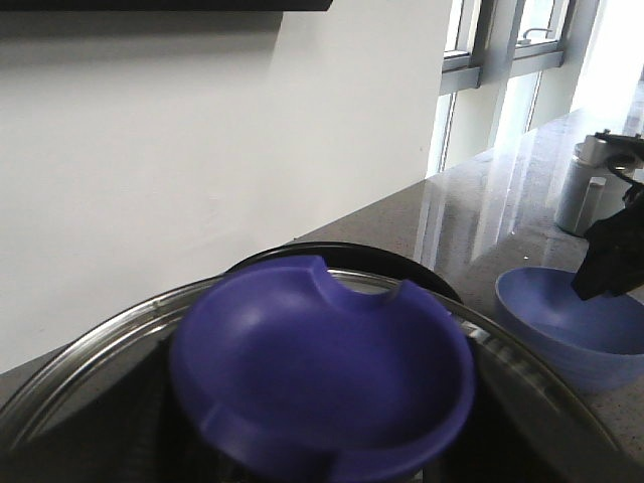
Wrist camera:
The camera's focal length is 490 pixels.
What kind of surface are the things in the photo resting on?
A grey speckled countertop
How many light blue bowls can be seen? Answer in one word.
One
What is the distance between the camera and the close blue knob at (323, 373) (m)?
0.105 m
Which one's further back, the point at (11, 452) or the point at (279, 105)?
the point at (279, 105)
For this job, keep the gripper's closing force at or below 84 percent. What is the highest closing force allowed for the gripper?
The highest closing force allowed is 84 percent.
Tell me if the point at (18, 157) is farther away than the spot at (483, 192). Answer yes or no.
no
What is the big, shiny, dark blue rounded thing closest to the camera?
It looks like the knob on a lid.
